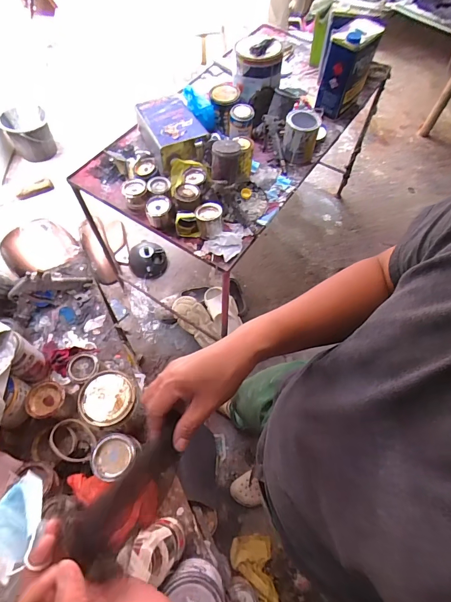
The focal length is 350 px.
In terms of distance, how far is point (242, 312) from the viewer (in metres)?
1.67

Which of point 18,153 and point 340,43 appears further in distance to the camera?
point 18,153

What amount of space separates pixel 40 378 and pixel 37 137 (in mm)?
1810

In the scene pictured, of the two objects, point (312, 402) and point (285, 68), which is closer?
point (312, 402)

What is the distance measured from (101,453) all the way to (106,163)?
904 mm

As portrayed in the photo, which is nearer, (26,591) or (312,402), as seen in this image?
(26,591)

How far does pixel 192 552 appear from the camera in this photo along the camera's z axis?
64.2 cm

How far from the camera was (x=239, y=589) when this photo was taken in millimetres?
1089

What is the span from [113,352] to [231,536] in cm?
91.8

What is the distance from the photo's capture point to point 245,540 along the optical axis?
1.24 meters

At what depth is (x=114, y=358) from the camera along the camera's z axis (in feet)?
2.65

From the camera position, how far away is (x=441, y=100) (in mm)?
2155

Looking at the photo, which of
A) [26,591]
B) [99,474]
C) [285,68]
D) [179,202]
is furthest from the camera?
[285,68]

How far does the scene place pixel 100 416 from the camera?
0.61 m

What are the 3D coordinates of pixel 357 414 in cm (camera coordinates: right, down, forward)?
(12.1, 10.3, 31.9)

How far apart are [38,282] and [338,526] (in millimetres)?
758

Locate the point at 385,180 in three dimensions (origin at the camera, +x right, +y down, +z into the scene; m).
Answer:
(1.004, -0.755, 2.188)

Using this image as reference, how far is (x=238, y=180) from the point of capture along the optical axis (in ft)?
3.60

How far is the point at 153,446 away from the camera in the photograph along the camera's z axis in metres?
0.38

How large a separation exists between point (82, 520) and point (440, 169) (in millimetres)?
2681

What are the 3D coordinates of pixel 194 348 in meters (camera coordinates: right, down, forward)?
(-0.146, 0.226, 1.670)

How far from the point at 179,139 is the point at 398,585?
1096 millimetres

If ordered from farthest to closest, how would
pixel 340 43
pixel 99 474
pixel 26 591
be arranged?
pixel 340 43 > pixel 99 474 > pixel 26 591
